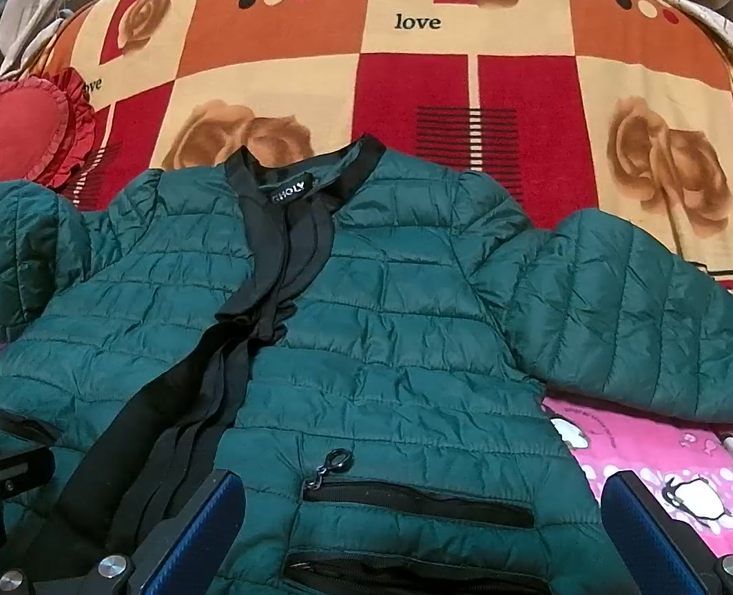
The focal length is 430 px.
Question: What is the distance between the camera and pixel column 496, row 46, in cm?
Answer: roughly 43.1 cm

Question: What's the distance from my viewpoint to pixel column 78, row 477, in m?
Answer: roughly 0.156 m

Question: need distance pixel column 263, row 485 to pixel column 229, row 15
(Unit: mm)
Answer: roughly 584 mm

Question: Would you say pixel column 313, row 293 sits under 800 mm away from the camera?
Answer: yes

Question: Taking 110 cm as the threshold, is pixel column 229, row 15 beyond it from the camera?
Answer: no

